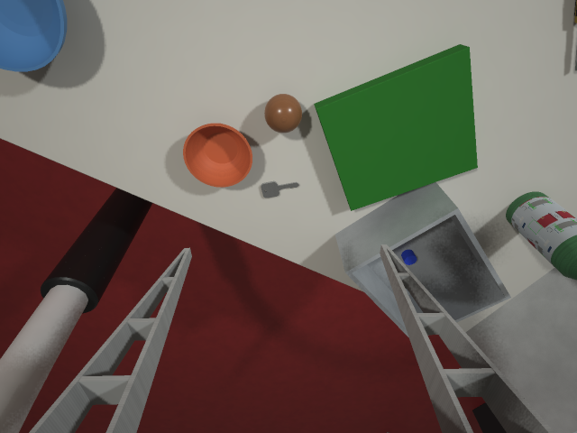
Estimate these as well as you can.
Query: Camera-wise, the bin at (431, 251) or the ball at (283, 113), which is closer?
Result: The ball.
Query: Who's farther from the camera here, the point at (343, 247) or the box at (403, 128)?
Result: The point at (343, 247).
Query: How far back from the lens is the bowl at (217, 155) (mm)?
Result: 444 mm.
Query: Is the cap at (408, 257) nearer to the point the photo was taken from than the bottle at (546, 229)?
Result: No.
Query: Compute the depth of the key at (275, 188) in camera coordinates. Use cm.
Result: 47.8 cm.
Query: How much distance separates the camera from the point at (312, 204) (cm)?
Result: 50.0 cm.
